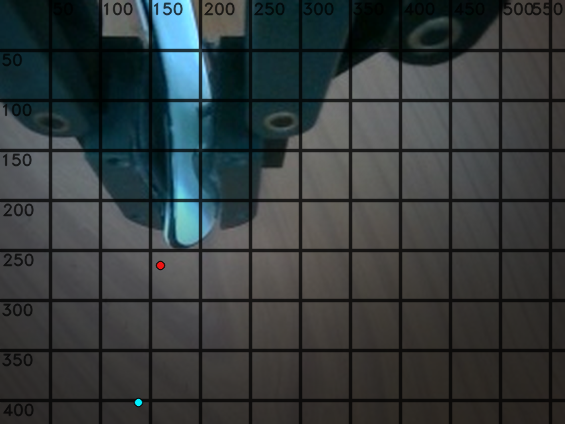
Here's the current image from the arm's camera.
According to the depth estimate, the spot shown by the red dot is 11.3 cm from the camera.
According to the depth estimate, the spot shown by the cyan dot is 11.9 cm from the camera.
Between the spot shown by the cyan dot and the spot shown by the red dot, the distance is 4.1 cm.
